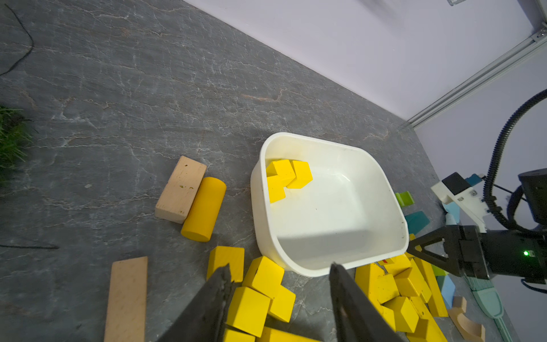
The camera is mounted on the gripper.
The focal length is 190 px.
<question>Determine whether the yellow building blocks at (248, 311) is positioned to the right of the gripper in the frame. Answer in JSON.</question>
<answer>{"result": false}</answer>
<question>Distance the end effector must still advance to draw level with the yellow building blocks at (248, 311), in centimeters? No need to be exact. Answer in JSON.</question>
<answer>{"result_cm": 4}</answer>
